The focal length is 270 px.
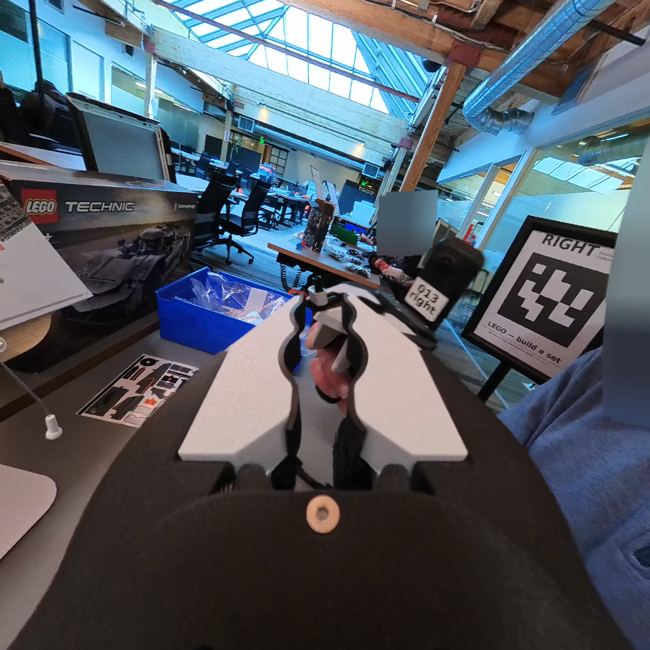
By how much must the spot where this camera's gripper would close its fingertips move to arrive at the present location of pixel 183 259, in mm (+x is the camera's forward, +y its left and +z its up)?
(513, 345, 144)

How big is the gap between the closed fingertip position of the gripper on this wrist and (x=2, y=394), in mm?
469

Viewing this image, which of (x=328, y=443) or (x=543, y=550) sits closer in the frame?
(x=543, y=550)

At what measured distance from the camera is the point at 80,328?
1.423 ft

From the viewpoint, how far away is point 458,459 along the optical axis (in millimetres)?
62

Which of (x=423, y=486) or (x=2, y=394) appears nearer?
(x=423, y=486)

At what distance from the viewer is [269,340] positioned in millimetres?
99

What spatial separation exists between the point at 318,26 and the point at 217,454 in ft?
23.107

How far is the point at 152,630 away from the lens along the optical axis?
38mm

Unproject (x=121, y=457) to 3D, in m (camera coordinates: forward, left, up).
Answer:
(0.062, 0.046, -0.030)

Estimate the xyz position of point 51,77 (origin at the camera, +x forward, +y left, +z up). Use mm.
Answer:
(4793, 4805, 4358)

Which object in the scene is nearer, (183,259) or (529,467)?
(529,467)

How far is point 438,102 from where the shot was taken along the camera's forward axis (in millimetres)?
3355

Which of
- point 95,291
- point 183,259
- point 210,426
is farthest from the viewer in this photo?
point 183,259

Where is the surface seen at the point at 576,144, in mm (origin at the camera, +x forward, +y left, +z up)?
(3164, -2920, 2099)

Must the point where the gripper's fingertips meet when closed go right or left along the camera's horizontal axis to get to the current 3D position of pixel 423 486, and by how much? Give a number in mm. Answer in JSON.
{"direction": "right", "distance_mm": 21}

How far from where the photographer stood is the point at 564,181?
3.133m

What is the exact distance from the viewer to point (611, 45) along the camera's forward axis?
262.9 cm

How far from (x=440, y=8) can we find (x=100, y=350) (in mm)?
4648

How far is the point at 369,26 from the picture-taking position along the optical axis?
10.293 feet

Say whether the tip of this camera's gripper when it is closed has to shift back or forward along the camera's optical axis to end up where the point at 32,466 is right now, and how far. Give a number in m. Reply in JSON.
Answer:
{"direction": "forward", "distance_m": 0.141}

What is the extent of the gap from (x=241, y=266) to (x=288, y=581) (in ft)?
11.651

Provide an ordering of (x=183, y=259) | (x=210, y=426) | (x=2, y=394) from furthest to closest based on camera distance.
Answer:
(x=183, y=259) > (x=2, y=394) > (x=210, y=426)

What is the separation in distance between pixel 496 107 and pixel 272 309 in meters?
6.063

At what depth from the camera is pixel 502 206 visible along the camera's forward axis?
364.4 centimetres

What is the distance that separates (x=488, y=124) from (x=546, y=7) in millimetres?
1269

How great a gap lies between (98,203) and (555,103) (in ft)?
16.060
